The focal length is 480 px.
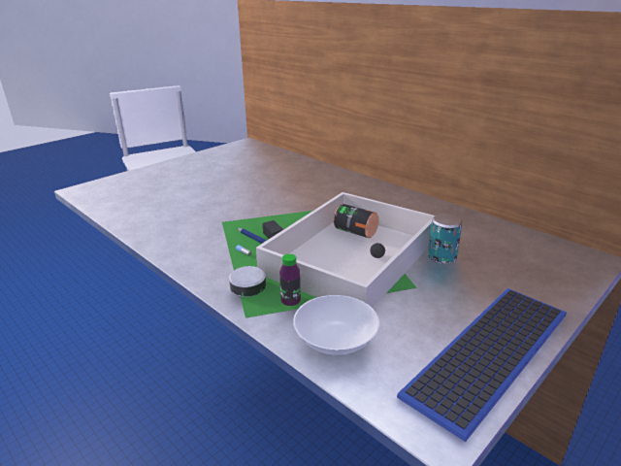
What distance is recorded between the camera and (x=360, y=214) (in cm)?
130.3

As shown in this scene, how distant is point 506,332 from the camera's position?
0.952 metres

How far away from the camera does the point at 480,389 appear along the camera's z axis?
825 millimetres

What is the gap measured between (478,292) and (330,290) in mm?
348

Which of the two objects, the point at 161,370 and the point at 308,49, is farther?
the point at 161,370

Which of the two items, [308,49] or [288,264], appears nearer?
[288,264]

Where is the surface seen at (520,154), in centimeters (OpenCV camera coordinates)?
(58.4, -21.7, 132.5)

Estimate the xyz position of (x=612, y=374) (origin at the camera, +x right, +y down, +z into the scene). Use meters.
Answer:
(1.237, 0.578, 1.951)

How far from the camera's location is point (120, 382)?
6.368 feet

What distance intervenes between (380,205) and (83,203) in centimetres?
96.5

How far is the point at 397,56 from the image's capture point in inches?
58.86

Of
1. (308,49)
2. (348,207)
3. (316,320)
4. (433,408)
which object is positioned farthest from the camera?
(308,49)

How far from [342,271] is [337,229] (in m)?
0.221

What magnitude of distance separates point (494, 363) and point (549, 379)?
78.2cm

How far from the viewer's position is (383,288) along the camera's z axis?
1.081 metres

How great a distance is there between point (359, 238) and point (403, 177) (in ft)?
1.368

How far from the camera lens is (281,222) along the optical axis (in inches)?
56.03

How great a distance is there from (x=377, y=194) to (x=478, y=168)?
333 millimetres

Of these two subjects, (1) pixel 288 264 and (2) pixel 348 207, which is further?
(2) pixel 348 207

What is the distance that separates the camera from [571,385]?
145.7 centimetres

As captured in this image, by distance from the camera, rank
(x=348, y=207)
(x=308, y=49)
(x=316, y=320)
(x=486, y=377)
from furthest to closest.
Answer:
(x=308, y=49), (x=348, y=207), (x=316, y=320), (x=486, y=377)

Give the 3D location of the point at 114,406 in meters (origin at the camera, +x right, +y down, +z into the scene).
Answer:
(-0.751, 0.666, 1.831)

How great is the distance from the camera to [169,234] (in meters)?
1.367
